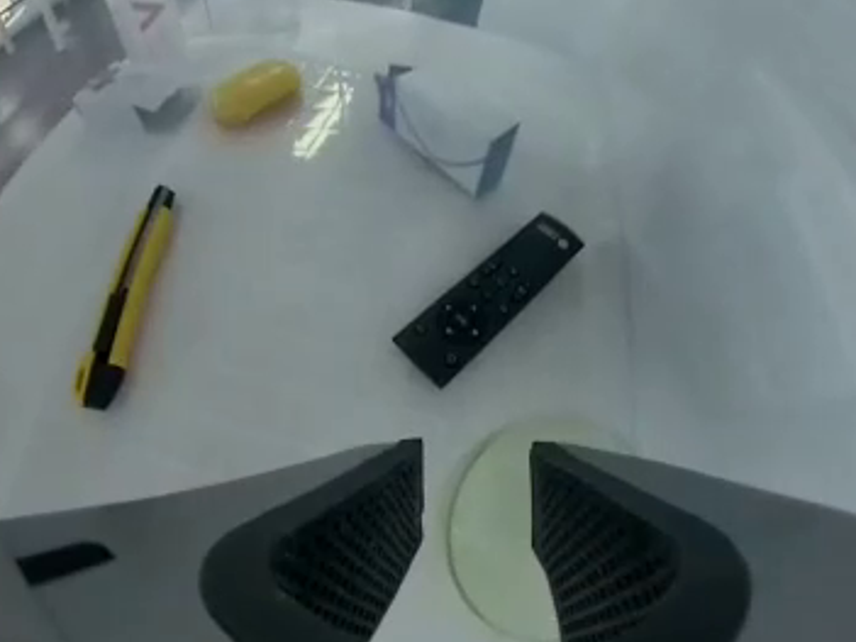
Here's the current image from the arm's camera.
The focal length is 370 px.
Is the breadth of the black remote at (488, 299) smaller than 8cm?
Yes.
Estimate, in the real 3D scene, the distance from the cup at (488, 545) to the black remote at (488, 299). Round it.
About 16cm.
